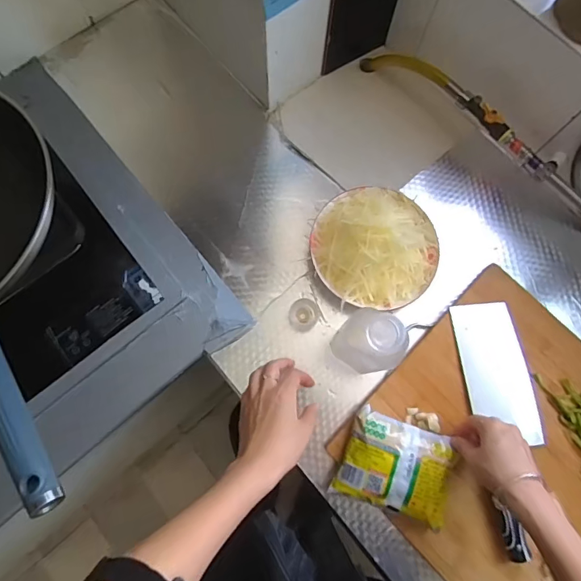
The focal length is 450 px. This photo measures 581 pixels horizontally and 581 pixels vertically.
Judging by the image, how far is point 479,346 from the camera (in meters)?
0.62

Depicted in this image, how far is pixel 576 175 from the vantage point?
2.003 ft

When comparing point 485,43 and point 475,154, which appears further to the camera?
point 475,154

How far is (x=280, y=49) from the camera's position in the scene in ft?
1.96

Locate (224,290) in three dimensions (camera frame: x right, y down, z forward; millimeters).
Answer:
(-95, -2, 653)

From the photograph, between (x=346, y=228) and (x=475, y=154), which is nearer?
(x=346, y=228)

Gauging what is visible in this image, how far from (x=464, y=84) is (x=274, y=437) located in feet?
1.91

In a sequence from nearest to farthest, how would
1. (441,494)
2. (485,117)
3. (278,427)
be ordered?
(278,427) < (441,494) < (485,117)

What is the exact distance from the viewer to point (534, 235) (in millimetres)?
672

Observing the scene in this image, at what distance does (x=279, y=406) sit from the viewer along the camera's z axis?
0.48 metres

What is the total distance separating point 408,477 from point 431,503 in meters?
0.04

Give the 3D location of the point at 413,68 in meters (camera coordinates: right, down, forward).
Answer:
(0.196, -0.352, 0.673)

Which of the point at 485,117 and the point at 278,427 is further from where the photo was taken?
the point at 485,117

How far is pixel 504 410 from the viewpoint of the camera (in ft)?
1.96

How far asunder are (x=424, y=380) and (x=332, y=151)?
15.24 inches

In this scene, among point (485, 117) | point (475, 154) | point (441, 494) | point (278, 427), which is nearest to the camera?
point (278, 427)

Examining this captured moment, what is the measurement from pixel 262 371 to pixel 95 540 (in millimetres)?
1080

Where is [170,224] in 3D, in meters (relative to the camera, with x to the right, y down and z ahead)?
(-0.180, -0.101, 0.671)

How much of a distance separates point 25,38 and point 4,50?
0.04 meters

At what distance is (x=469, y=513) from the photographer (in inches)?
22.86

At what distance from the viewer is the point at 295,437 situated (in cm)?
46.5

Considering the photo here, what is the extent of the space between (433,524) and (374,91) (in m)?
0.64

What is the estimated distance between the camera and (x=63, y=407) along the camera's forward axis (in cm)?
60.3
